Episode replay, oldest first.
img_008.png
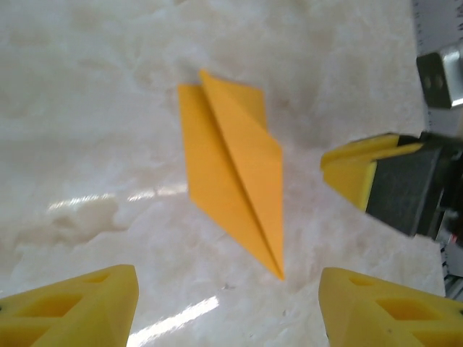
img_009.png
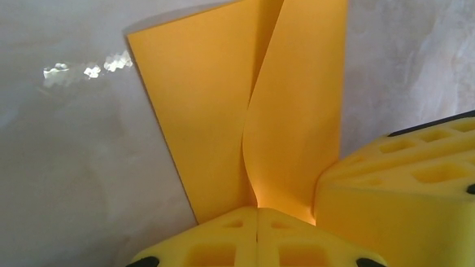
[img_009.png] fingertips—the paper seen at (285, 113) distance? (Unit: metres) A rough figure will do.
0.03 meters
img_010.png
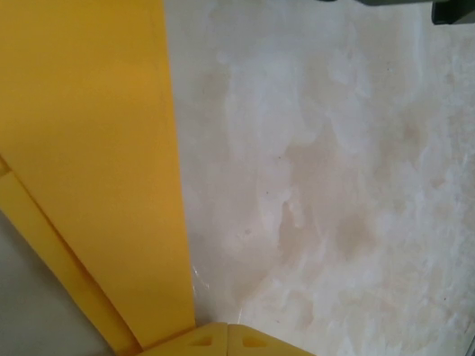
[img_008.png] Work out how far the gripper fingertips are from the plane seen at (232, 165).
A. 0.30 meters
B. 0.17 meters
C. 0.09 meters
B
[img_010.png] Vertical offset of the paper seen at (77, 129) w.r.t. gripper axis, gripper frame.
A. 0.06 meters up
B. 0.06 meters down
A
